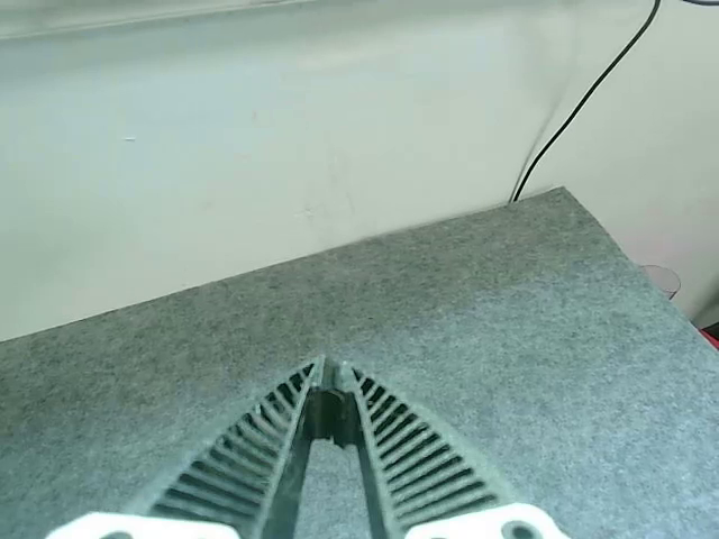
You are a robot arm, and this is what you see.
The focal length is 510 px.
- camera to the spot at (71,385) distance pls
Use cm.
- Approx. 37.1 cm.
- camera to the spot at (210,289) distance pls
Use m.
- Approx. 0.427 m.
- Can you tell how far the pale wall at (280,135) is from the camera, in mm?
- Approx. 355 mm.
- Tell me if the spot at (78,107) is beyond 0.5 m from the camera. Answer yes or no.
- No.
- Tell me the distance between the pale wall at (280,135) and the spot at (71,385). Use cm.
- Approx. 23.7 cm.
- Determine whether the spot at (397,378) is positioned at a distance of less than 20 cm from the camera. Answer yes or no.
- No.
